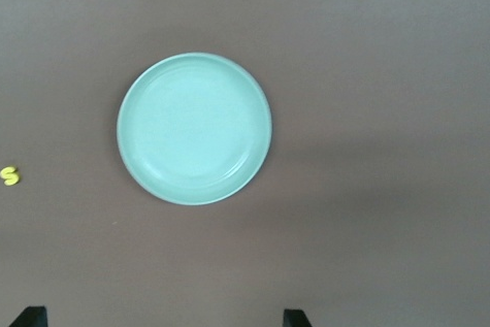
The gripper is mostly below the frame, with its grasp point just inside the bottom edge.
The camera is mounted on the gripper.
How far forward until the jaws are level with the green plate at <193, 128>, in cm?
To be level with the green plate at <193, 128>, the gripper must still advance 38.3 cm.

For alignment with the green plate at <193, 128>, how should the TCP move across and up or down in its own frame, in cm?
The alignment correction needed for the green plate at <193, 128> in the tool frame is 1.2 cm right and 7.5 cm up.

